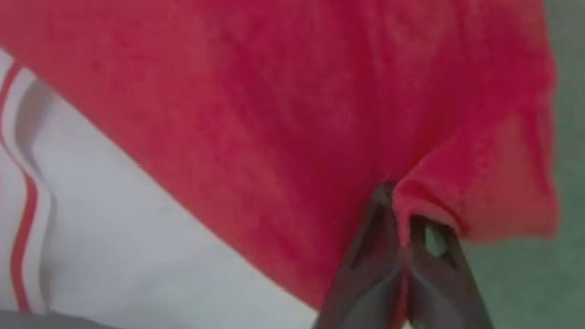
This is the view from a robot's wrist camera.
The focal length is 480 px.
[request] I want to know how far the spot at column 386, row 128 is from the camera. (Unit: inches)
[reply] I'd estimate 4.0 in.
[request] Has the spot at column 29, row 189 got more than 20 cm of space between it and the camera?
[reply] No.
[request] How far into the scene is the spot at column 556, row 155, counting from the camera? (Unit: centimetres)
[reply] The camera is 10.0 cm from the spot at column 556, row 155.
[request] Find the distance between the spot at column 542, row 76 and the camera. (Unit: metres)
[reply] Roughly 0.095 m from the viewpoint.
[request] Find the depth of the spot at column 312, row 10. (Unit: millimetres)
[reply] Somewhere near 105 mm.
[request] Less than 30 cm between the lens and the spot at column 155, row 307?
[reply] Yes.
